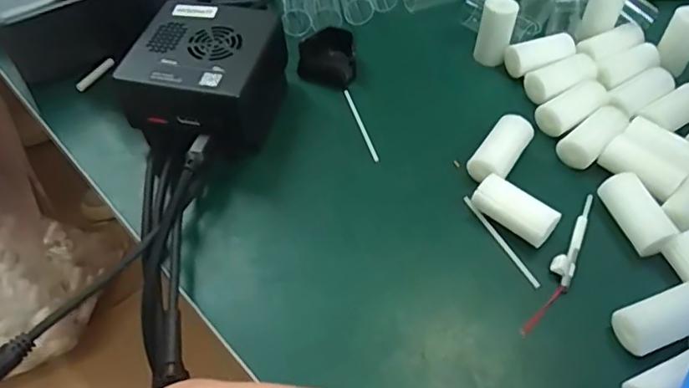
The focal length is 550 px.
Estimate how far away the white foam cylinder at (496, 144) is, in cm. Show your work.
Edge pixels: (524, 118), (477, 182)
Real span: about 4.4 cm
Apparent span = sqrt((524 - 477)^2 + (182 - 118)^2) = 79 px
Distance from the camera = focal length * real span / apparent span = 550 * 4.4 / 79 = 30.6 cm
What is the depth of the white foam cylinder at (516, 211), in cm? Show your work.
Edge pixels: (479, 184), (552, 232)
Real span: about 4.4 cm
Apparent span = sqrt((552 - 479)^2 + (232 - 184)^2) = 87 px
Distance from the camera = focal length * real span / apparent span = 550 * 4.4 / 87 = 27.8 cm
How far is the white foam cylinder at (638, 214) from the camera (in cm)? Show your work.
Edge pixels: (608, 178), (662, 248)
Real span: about 4.4 cm
Apparent span = sqrt((662 - 608)^2 + (248 - 178)^2) = 88 px
Distance from the camera = focal length * real span / apparent span = 550 * 4.4 / 88 = 27.5 cm
